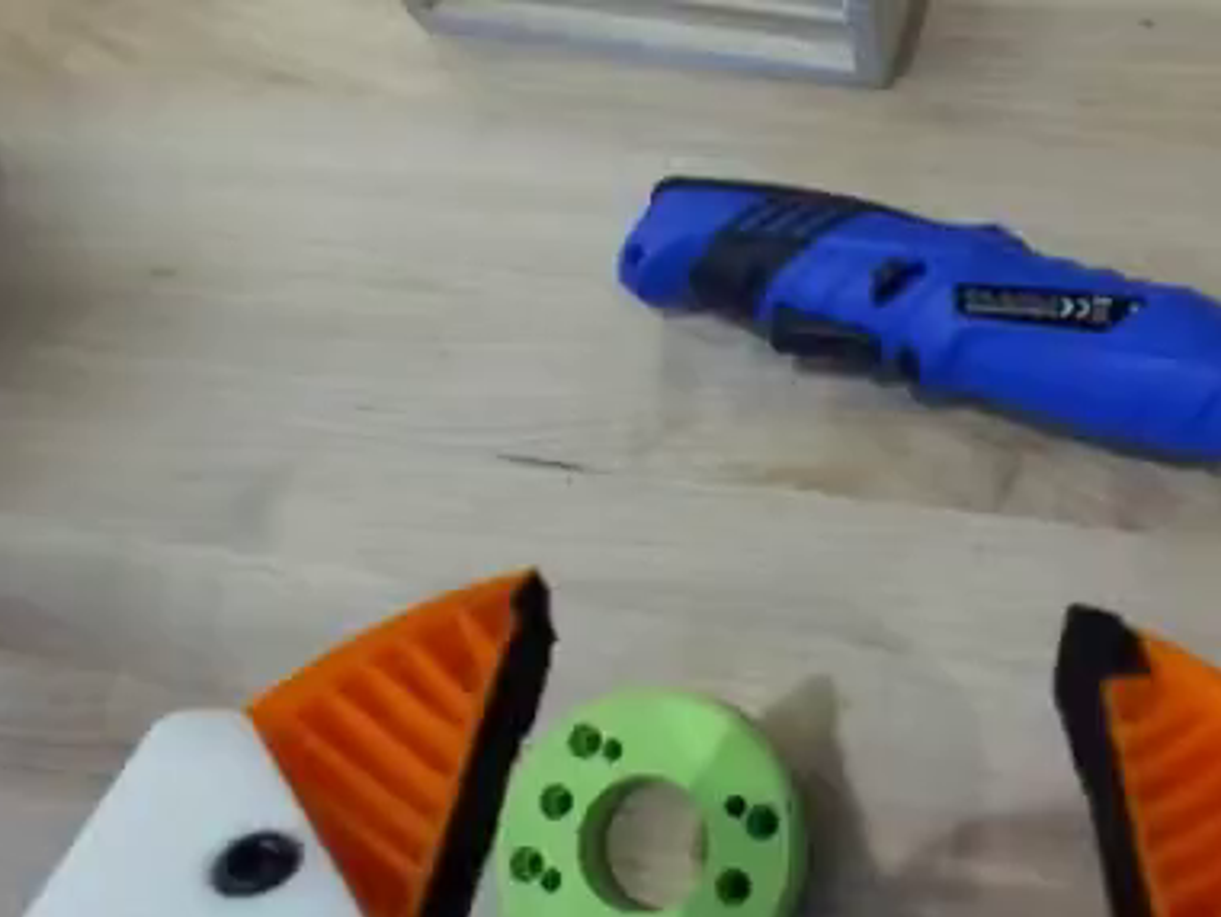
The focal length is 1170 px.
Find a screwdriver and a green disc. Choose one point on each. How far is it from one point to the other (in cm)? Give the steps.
Screwdriver: pixel (975, 306), depth ≈ 32.7 cm
Green disc: pixel (645, 848), depth ≈ 34.4 cm
Offset in the image plane ≈ 18.2 cm
Depth offset = 34.4 - 32.7 = 1.7 cm
Straight-line distance = √(offset in the image plane² + depth offset²) = √(18.2² + 1.7²) = 18.3 cm
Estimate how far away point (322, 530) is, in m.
0.393
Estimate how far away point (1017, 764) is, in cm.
33.4
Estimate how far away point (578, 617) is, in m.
0.369
